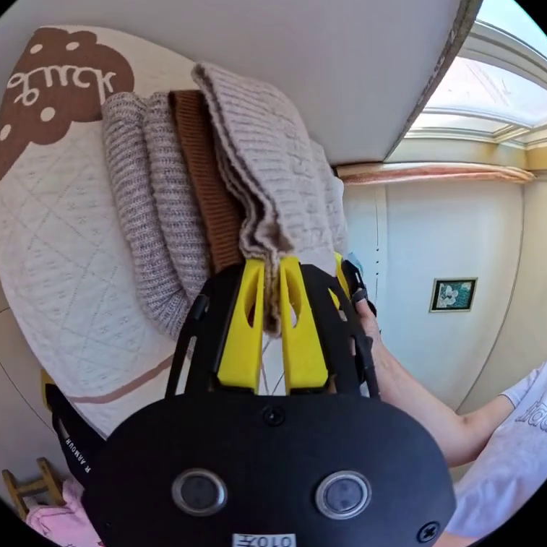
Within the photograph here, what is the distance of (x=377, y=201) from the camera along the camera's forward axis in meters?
1.876

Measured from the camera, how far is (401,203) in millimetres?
1796

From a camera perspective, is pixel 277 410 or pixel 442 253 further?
pixel 442 253

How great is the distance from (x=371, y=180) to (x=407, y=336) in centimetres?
202.2

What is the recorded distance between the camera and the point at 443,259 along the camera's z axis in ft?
5.986

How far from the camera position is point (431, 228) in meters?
1.770

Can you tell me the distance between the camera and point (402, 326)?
2.282m

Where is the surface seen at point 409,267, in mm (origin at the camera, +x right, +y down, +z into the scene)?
(1535, -46, 2007)

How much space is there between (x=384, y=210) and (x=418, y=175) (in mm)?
532

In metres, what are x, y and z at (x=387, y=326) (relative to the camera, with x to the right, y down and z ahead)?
(1.469, 0.690, 2.349)

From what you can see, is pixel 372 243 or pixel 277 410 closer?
pixel 277 410

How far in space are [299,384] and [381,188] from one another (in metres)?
2.249

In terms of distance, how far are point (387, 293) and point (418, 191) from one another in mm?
1192

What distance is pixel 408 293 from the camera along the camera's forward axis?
2.114m

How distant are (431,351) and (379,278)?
1445mm

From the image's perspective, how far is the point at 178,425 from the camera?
44mm

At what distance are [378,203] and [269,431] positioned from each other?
7.449 feet

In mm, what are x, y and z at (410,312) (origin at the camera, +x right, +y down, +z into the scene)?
(1693, 500, 2182)

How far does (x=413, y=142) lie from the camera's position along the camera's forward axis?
1.361 metres

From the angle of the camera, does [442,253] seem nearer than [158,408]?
No

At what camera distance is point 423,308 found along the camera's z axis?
2106mm
